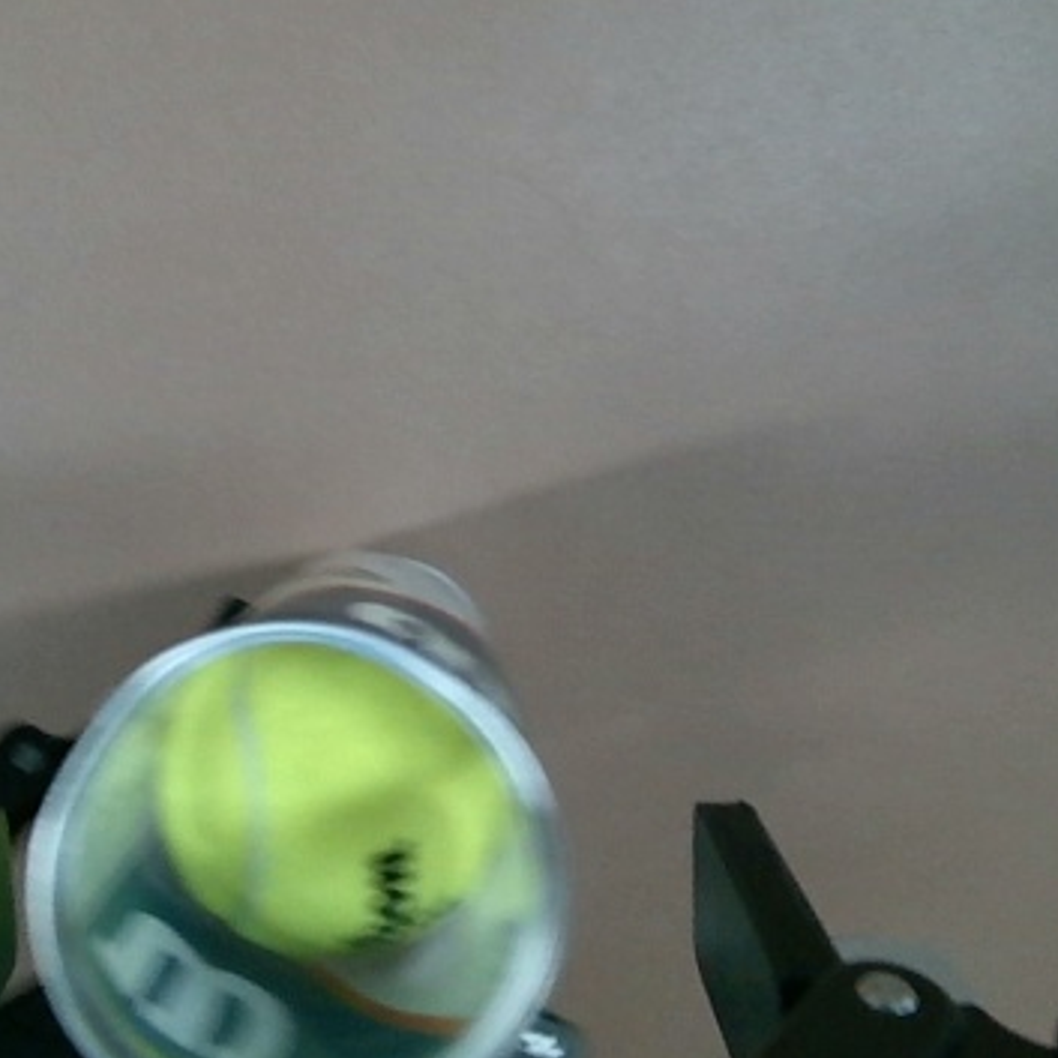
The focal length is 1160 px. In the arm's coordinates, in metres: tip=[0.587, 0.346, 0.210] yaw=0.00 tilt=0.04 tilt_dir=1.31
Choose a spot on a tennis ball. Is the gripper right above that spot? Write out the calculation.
Tennis ball: at (319, 804)
Spot straight below the gripper: (362, 737)
Error right in the picture ≈ -0.008 m
Error up in the picture ≈ -0.012 m
Picture right, in the arm's axes = (cos(yaw), sin(yaw)) = (cos(0.00), sin(0.00)) = (1.000, 0.000)
Picture up, in the arm's axes = (-sin(yaw), cos(yaw)) = (0.000, 1.000)
Move = error right × picture right + error up × picture up = -0.008 × (1.000, 0.000) + (-0.012) × (0.000, 1.000) = (-0.008, -0.012) m
Target = tip + move = (0.587, 0.346) + (-0.008, -0.012) = (0.579, 0.334) m
Length of the move = √((-0.008)² + (-0.012)²) = 0.014 m
Lined up (within 0.02 m)? 0.014 < 0.02, so yes
